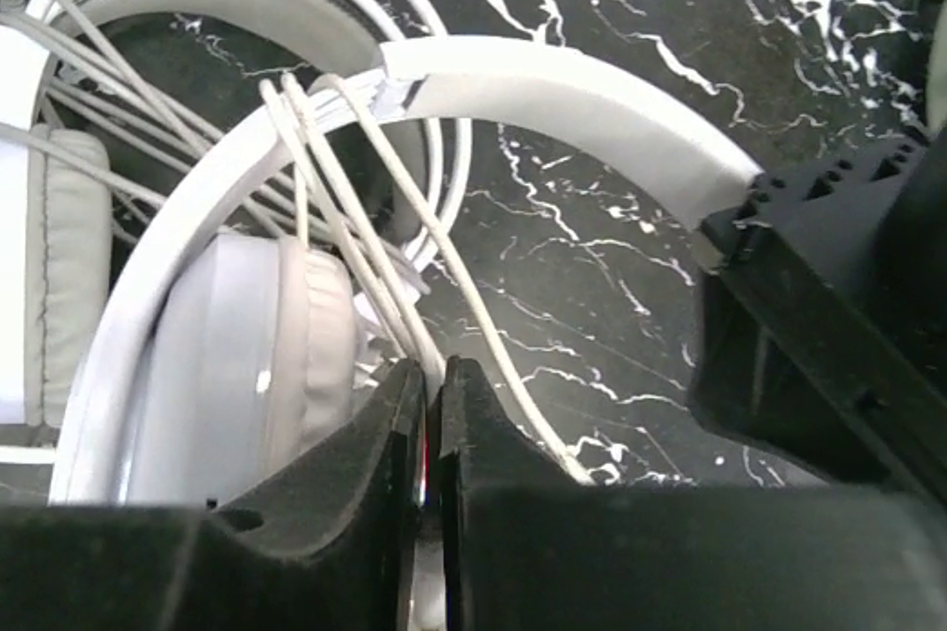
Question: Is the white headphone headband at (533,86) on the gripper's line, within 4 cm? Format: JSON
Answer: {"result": true}

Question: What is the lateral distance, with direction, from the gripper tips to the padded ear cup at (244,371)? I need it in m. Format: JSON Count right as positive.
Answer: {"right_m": -0.035}

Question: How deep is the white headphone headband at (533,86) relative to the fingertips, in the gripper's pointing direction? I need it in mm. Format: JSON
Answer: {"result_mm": 69}

